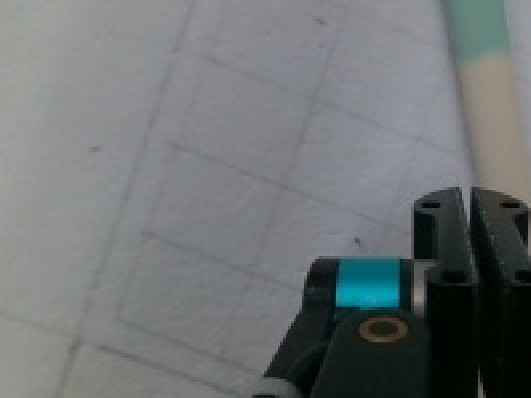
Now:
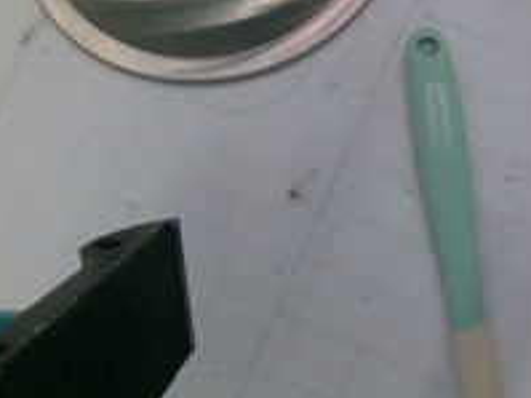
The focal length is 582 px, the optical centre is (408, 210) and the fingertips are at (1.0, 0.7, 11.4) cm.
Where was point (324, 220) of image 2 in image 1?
out of view
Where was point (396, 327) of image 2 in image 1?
[368, 64]
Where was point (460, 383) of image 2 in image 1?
[470, 143]
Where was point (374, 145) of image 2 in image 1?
out of view
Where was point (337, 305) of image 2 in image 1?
[274, 33]
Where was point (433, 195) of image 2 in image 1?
out of view
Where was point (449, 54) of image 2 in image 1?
out of view
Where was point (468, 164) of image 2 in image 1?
out of view
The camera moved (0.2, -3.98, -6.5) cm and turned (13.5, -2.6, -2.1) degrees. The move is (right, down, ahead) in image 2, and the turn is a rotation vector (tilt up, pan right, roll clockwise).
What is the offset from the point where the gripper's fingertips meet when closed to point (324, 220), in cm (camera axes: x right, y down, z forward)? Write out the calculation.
Same point in image 1: out of view, so can't triangulate
Estimated depth ≈ 19.9 cm
Right of the camera = (x - centre x) * depth / focal length = (324 - 408) * 19.9 / 582 = -2.9 cm
Down from the camera = (y - centre y) * depth / focal length = (220 - 210) * 19.9 / 582 = 0.3 cm
Offset = (right, down, depth) - fingertips = (-2.9, 0.3, 19.9) - (1.0, 0.7, 11.4) = (-3.9, -0.4, 8.5) cm
Would closing now pinch that exact spot? no
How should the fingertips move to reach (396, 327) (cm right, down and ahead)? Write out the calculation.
Same point in image 1: (368, 64)
Lens distortion: small
With the camera's turn undone = (368, 64) rotated by (-13.5, 2.6, 2.1) degrees = (398, 203)
Shift in y = 203 - 327 = -124 px
Pixels from centre = 203 - 210 = -7 px
Depth = (focal length * move down - pixels from centre * move ahead) / shift = (582 * (-3.98) - (-7) * (-6.5)) / (-124) = (-2316.36 - 45.5) / (-124) = -2361.86 / (-124) = 19.0 cm
Right of the camera = (x - centre x) * depth / focal length = (396 - 408) * 19.0 / 582 = -0.4 cm
Down from the camera = (y - centre y) * depth / focal length = (327 - 210) * 19.0 / 582 = 3.8 cm
Offset = (right, down, depth) - fingertips = (-0.4, 3.8, 19.0) - (1.0, 0.7, 11.4) = (-1.4, 3.1, 7.6) cm
Would closing now pinch that exact spot? no
